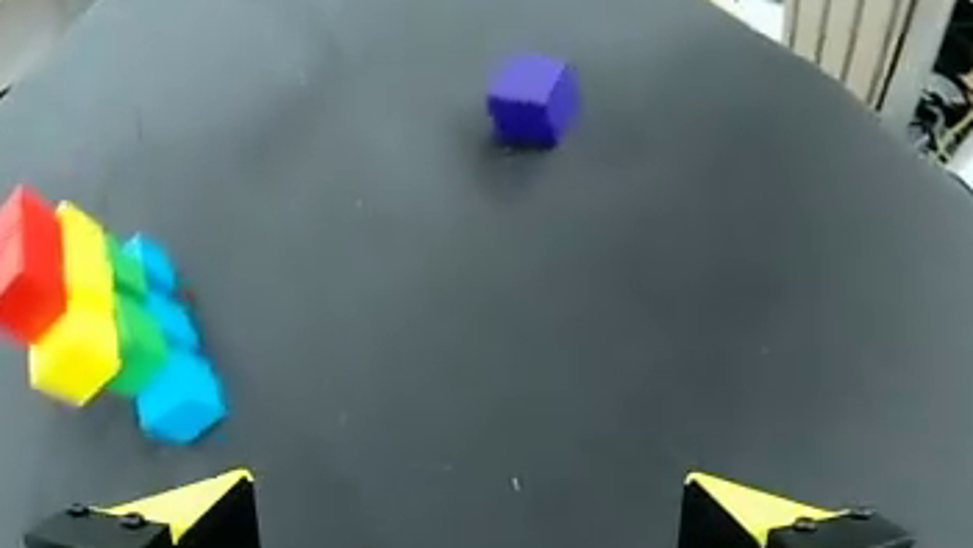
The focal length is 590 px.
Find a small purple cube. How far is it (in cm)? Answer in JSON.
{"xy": [535, 101], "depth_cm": 24.9}
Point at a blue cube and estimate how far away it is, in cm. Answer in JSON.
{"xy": [182, 401], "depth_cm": 23.9}
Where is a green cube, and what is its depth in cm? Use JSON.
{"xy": [140, 337], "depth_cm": 23.5}
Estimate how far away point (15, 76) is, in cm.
236.7
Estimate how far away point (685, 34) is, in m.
0.28
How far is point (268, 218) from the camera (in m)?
0.31
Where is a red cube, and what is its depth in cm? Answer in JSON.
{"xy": [23, 243], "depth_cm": 18.9}
